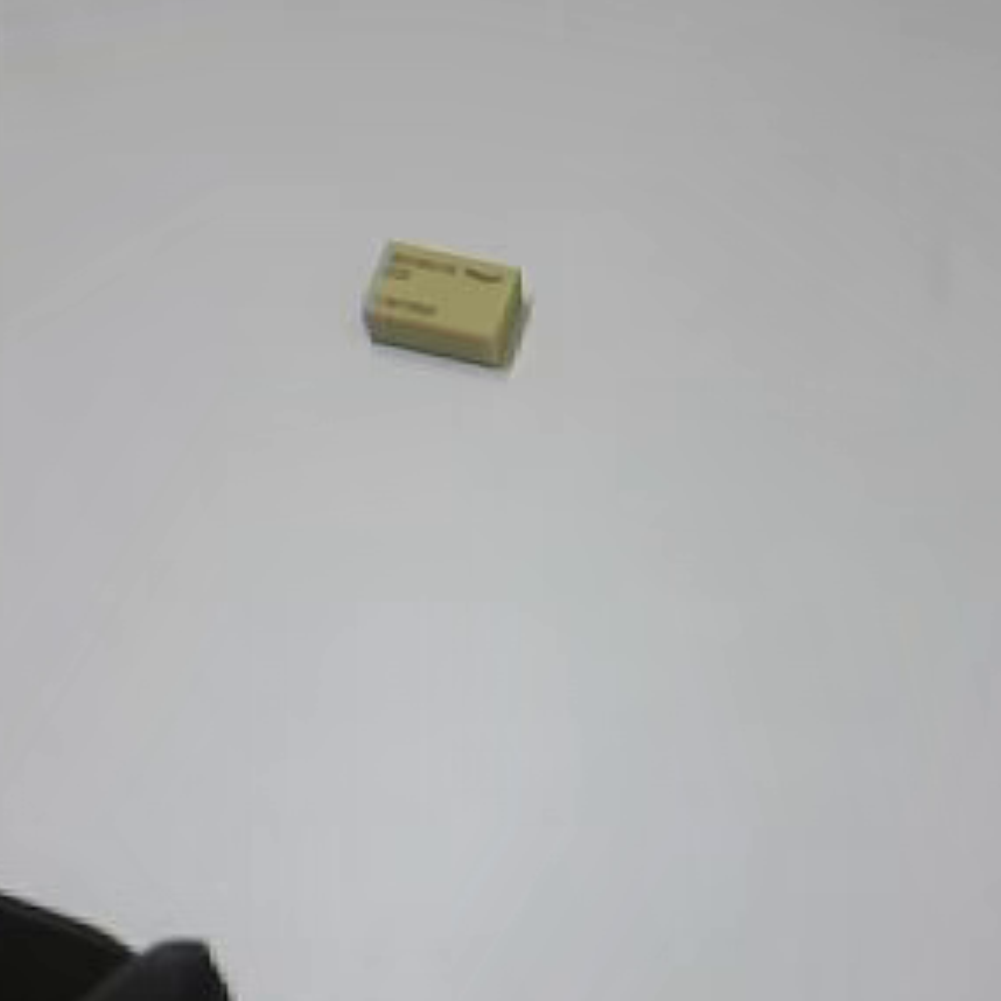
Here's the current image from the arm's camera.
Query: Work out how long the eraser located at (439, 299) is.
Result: 3.4 cm
